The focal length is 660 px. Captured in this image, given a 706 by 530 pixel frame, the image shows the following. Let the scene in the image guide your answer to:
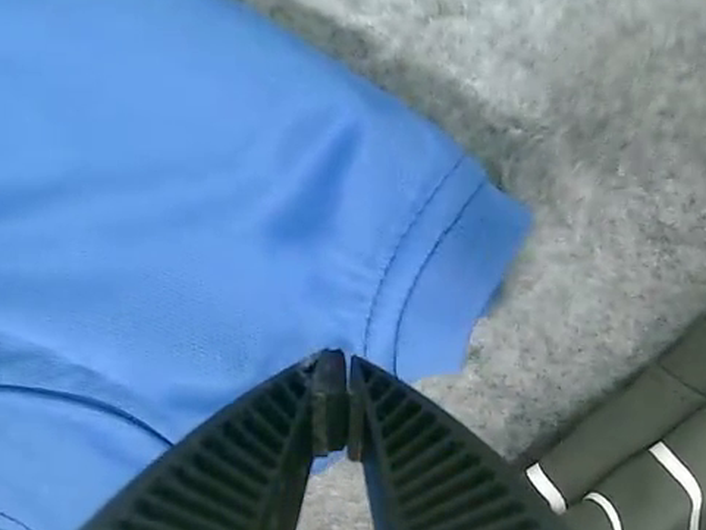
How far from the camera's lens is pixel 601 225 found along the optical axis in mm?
190

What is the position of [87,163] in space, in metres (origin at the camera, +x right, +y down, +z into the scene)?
(-0.073, -0.028, 0.185)

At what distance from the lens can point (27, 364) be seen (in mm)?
206

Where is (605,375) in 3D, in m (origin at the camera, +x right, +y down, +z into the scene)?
(0.081, 0.035, 0.211)

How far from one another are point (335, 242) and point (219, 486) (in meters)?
0.09

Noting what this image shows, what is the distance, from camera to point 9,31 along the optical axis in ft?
0.56

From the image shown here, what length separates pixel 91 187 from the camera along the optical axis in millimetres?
188

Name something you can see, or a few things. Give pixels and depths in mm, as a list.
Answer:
- blue cloth (125, 175): 186 mm

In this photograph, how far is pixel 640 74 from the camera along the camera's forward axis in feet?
0.56

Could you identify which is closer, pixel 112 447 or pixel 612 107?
pixel 612 107

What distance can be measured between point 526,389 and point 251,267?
9.7 cm

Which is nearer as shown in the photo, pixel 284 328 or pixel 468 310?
pixel 468 310

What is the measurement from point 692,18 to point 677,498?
5.12 inches

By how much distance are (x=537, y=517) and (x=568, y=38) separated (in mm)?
126

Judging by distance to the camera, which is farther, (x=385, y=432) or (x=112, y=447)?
(x=112, y=447)

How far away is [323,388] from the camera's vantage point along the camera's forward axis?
0.12m

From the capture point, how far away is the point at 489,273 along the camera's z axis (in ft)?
0.54

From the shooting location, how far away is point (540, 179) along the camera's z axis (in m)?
0.19
